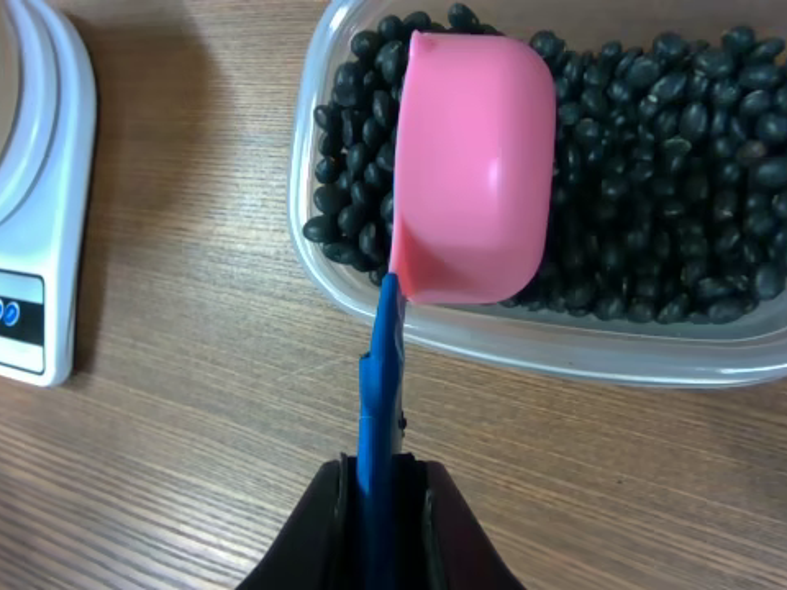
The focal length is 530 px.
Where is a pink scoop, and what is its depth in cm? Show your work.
Position in the image: (477, 108)
Edges: (395, 166), (551, 174)
Size in the image = sqrt((551 - 395)^2 + (174 - 166)^2) = 156 px
Real size ≈ 3.8 cm
Depth = focal length * real size / size in the image = 530 * 3.8 / 156 = 12.9 cm
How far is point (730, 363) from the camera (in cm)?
12.6
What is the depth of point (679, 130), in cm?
17.2
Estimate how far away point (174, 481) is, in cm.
27.3
